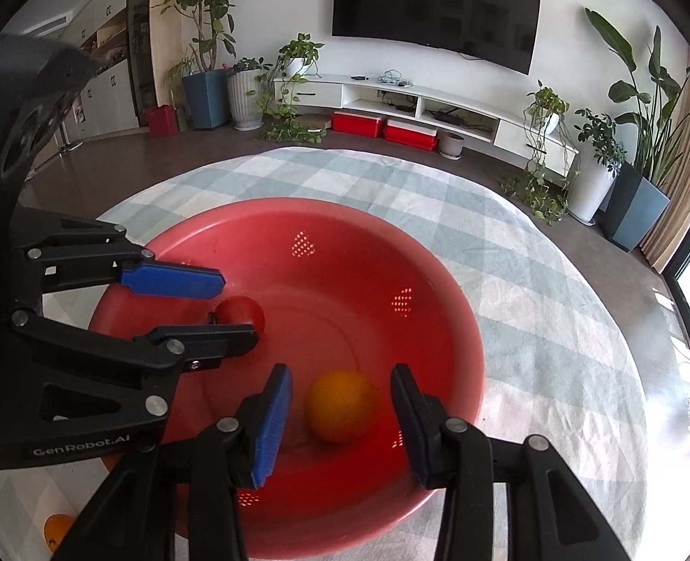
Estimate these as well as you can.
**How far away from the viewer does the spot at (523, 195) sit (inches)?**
57.0 in

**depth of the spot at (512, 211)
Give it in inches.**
13.2 in

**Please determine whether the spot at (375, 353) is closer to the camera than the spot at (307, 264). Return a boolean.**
True

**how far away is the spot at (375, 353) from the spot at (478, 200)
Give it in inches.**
10.7 in

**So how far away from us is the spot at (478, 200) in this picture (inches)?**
13.3 in

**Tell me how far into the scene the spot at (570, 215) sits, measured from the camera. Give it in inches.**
57.0 in

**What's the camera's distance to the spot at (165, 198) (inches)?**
11.6 in

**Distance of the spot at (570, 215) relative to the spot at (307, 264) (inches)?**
79.7 in

